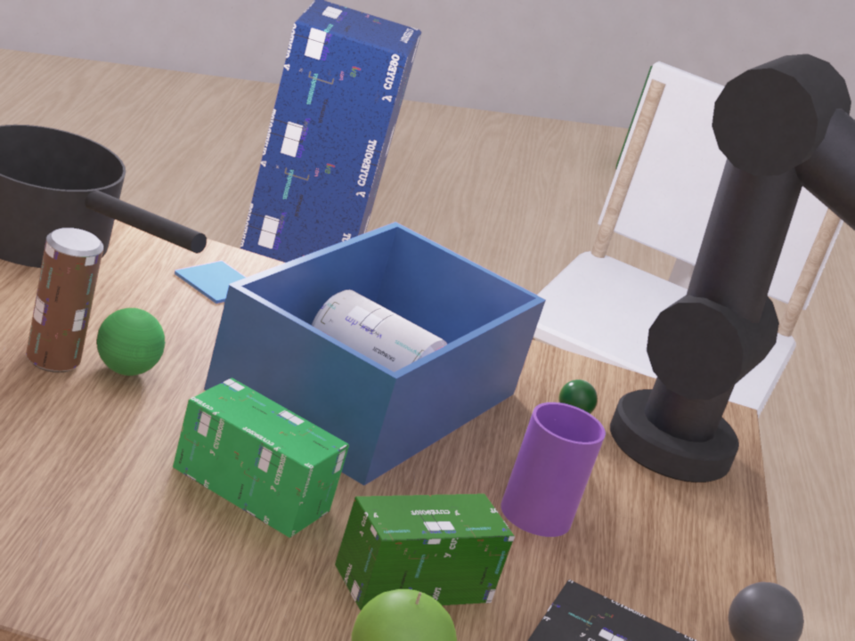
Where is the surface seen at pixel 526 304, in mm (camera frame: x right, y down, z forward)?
(105, -17, 1659)

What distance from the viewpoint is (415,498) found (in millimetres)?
1354

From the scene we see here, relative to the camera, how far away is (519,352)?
168.7 centimetres

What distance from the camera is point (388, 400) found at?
1.447 m

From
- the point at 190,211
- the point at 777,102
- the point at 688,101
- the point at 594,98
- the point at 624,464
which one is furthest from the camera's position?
the point at 594,98

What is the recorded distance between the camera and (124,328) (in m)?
1.511

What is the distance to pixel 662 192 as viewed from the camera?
293.3 centimetres

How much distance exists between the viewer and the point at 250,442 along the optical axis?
1374 millimetres

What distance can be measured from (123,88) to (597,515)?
124.07 inches

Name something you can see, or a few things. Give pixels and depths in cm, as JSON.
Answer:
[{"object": "box", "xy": [260, 456], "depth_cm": 137.2}, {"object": "mug", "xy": [552, 469], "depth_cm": 146.2}]

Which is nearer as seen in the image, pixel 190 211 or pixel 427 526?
pixel 427 526

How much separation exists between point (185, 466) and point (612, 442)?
501mm

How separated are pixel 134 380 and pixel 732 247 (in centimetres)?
60.9

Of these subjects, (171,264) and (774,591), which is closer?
(774,591)

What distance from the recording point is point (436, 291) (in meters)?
1.743

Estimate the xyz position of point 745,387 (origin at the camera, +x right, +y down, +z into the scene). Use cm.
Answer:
(54.2, 11.4, 267.4)

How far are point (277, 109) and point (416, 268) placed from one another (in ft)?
3.749

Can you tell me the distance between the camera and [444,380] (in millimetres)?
1540
